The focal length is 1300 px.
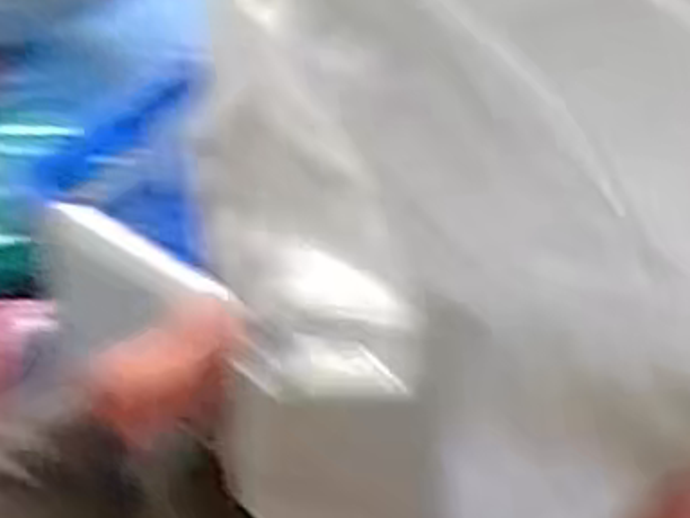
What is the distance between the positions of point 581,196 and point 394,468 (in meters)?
0.069

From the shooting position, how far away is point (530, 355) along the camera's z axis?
9.88 inches

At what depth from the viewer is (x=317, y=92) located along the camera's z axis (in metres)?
0.283

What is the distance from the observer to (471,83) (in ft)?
0.933

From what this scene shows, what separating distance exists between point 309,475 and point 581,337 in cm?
6.0

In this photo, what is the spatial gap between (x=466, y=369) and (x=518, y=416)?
1.6 cm

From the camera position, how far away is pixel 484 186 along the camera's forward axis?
0.889 feet

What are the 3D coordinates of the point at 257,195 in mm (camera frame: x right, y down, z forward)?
(-19, -14, 294)

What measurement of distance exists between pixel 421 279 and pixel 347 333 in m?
0.019

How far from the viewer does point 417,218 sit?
261 mm

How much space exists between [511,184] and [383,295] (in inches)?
1.46

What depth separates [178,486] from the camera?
281 millimetres

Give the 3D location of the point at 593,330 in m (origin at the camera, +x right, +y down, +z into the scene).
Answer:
(0.049, 0.014, 0.253)

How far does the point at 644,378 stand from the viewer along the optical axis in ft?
0.840

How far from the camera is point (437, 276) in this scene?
0.839 feet

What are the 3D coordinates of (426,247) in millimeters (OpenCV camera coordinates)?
(16, -2, 260)

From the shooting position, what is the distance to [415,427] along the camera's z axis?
9.78 inches
